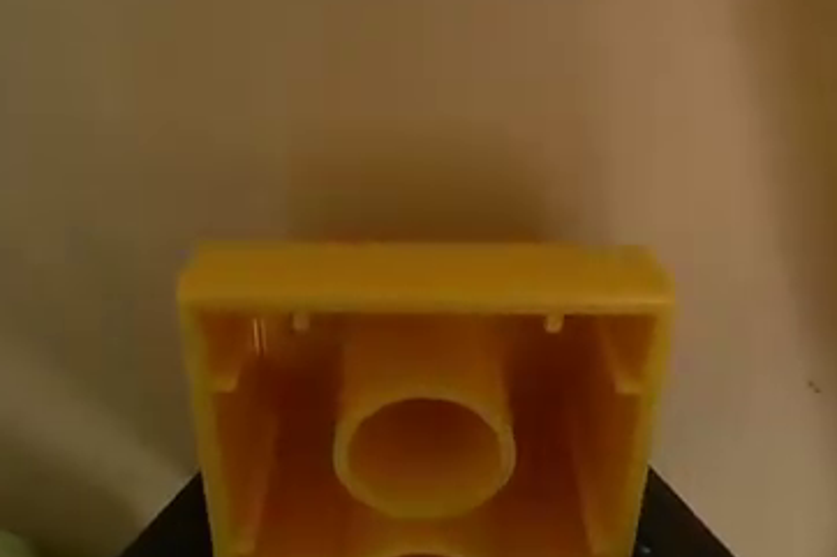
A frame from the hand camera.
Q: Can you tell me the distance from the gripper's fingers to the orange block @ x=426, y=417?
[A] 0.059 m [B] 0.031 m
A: B
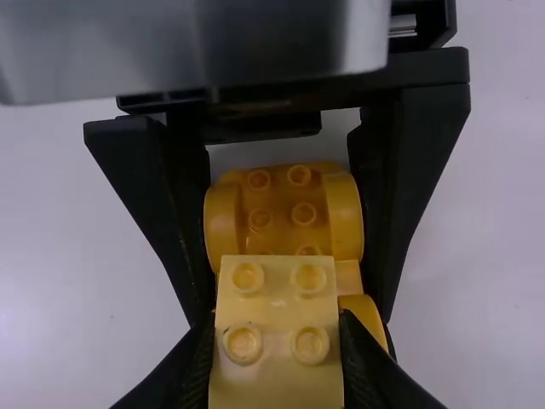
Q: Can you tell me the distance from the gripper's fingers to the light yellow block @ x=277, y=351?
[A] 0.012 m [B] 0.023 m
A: A
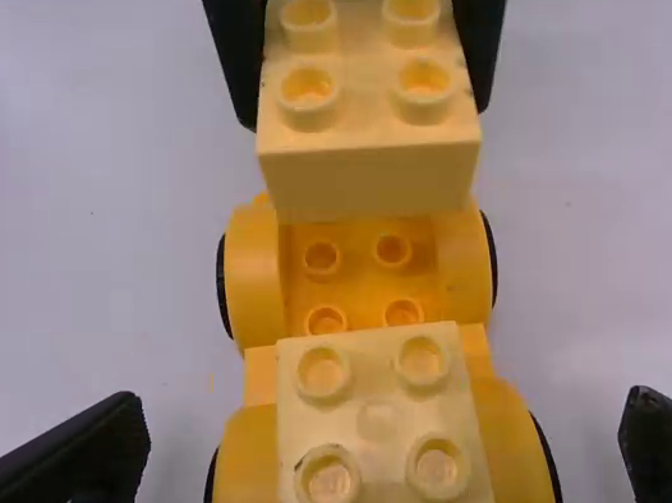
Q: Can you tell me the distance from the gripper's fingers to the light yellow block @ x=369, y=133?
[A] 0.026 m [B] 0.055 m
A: B
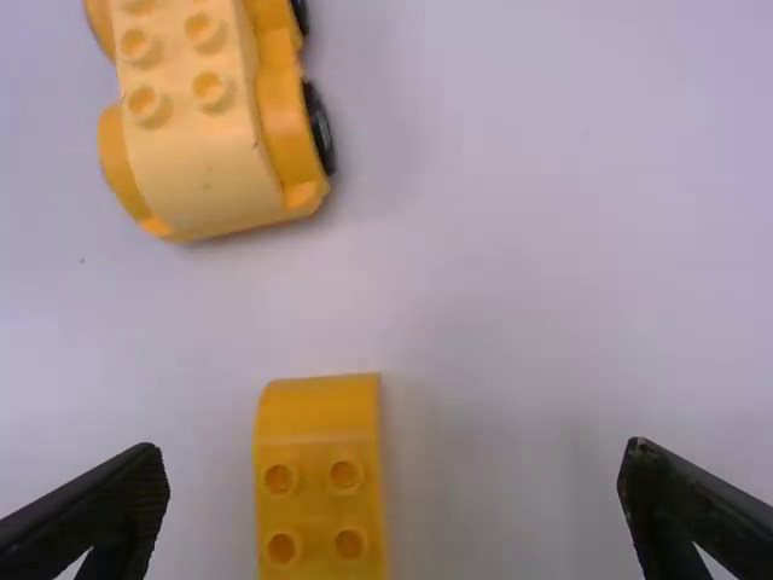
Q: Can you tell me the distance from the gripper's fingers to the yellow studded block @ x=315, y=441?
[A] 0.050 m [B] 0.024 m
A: B
